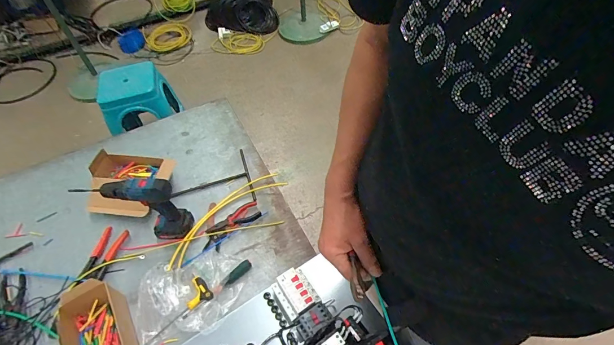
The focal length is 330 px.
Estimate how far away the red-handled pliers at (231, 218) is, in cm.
88.3
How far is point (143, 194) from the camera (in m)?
0.770
